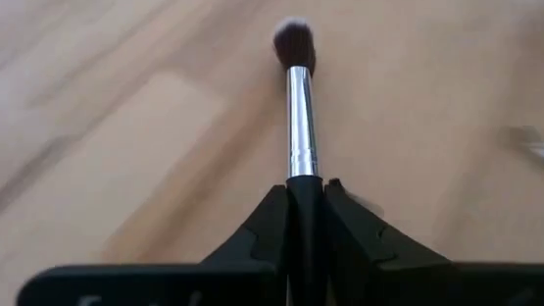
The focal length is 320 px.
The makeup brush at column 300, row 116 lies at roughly 11.7 centimetres from the camera.
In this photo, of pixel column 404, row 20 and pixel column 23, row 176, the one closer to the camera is pixel column 23, row 176.
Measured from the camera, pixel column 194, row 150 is 13.1 centimetres away.
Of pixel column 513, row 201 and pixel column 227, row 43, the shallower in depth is pixel column 513, row 201.
